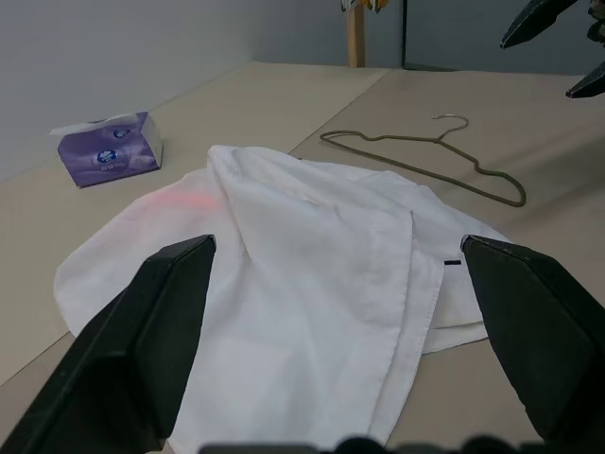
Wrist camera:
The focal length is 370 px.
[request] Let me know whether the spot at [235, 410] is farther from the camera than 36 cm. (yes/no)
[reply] No.
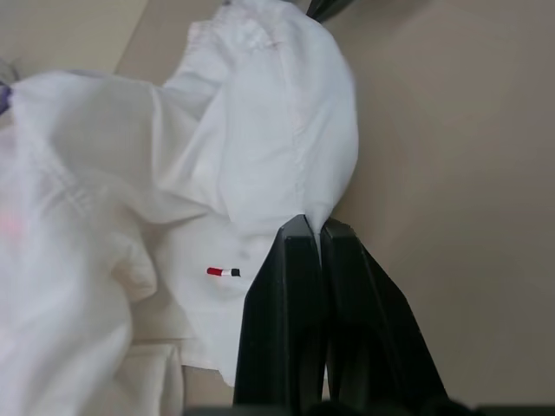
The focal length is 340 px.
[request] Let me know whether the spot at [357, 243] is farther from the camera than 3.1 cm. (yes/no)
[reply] Yes.
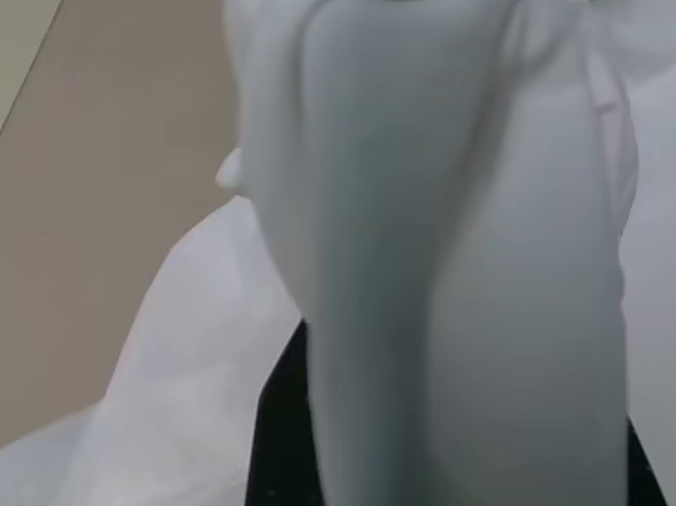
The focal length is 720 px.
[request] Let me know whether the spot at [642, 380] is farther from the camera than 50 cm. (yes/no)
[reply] No.
